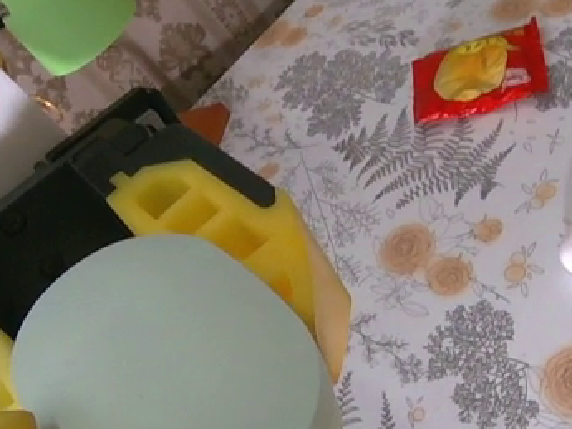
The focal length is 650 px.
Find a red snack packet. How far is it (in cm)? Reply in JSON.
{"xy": [471, 78], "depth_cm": 48.9}
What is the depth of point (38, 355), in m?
0.104
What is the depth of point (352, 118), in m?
0.560
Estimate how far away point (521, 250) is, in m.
0.401
